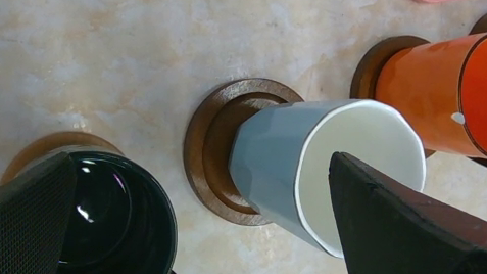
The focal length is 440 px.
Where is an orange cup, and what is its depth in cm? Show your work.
Pixel: (430, 87)
Opposite edges: (447, 151), (485, 32)
Apparent size = √((485 − 447)² + (151 − 32)²) = 125 px
Real size ≈ 8.5 cm
Depth = focal length × real size ÷ apparent size = 440 × 8.5 ÷ 125 = 29.9 cm
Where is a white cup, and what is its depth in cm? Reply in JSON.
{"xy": [291, 137], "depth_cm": 22.7}
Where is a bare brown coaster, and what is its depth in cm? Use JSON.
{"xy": [246, 96], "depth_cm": 32.3}
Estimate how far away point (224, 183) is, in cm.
31.6
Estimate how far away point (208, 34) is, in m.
0.324
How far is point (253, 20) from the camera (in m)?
0.336
